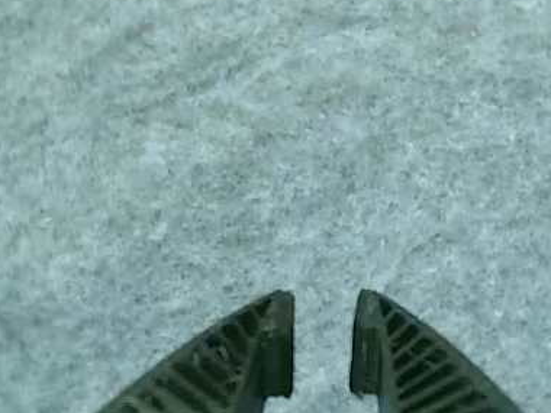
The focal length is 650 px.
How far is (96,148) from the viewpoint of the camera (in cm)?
17.1

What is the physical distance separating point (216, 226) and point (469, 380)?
0.264 ft

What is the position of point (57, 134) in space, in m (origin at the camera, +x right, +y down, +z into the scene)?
(-0.055, -0.019, 0.173)

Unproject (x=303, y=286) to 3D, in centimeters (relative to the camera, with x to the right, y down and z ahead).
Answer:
(0.7, 1.9, 15.7)

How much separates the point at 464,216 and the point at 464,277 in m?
0.015

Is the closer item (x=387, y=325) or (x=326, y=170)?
(x=387, y=325)

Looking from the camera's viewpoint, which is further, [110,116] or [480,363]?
[110,116]

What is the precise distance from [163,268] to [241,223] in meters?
0.022

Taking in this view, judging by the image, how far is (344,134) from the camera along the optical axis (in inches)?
6.39

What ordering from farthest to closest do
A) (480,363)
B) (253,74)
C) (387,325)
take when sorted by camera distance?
(253,74) → (480,363) → (387,325)

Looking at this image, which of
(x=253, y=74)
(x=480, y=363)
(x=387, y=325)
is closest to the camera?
(x=387, y=325)

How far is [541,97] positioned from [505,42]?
0.017 m

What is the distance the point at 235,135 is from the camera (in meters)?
0.166

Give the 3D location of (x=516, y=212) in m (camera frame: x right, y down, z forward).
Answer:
(0.058, 0.001, 0.153)

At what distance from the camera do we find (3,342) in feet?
0.538

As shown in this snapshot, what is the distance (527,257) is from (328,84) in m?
0.065

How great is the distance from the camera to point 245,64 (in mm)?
170

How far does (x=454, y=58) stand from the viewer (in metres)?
0.162

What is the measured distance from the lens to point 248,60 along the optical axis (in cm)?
17.0

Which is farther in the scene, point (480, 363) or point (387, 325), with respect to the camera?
point (480, 363)

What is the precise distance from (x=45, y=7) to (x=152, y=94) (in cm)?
4.0

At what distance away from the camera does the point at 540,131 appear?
15.6 cm

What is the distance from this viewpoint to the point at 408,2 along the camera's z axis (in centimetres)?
16.7
